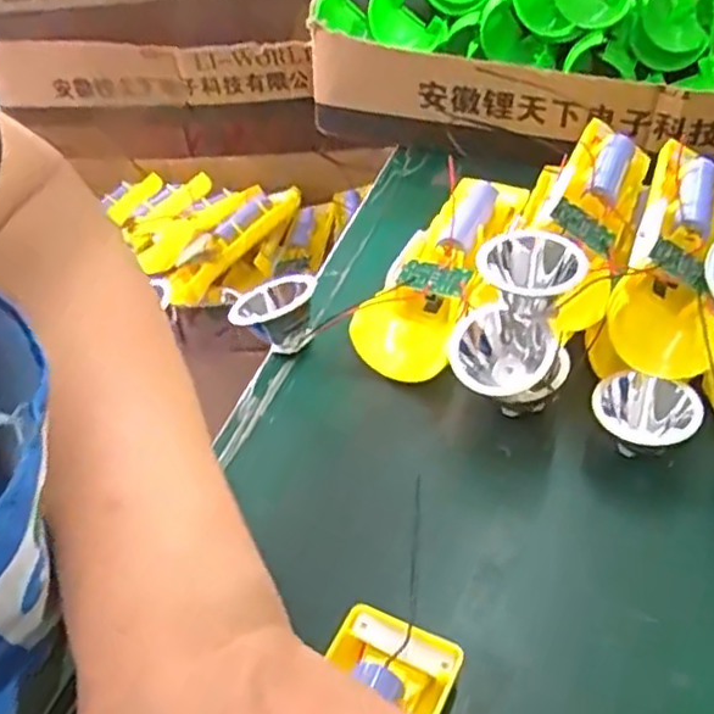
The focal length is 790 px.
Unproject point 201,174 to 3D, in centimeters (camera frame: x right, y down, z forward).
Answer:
(-14.5, -17.2, 75.5)

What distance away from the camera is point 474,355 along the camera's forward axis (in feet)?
1.093

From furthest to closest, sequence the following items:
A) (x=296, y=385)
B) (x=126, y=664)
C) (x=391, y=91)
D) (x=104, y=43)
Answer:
(x=104, y=43), (x=391, y=91), (x=296, y=385), (x=126, y=664)

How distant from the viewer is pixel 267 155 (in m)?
0.820

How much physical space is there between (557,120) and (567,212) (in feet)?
0.422

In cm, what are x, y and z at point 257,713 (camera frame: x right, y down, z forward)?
(-2.2, 8.2, 18.3)

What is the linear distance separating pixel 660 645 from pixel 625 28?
391mm

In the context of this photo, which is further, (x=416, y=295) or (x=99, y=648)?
(x=416, y=295)

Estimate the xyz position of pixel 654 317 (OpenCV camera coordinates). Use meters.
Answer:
(0.137, -0.018, 0.354)

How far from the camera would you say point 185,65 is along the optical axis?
0.736m

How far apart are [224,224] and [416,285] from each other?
0.360m

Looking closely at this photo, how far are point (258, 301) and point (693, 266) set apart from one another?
0.212 m

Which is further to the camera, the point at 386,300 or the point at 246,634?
the point at 386,300

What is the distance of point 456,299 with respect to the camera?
37.7 centimetres

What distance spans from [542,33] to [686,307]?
217 millimetres

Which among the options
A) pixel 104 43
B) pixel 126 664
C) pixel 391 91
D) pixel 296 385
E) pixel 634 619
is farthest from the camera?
pixel 104 43

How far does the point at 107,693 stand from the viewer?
0.194 metres

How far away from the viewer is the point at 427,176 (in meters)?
0.518

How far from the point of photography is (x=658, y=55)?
1.633ft

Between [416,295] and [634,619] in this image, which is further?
[416,295]

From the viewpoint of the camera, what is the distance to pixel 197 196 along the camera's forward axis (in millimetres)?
740

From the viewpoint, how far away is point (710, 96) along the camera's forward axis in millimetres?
443

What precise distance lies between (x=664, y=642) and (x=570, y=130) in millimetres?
315
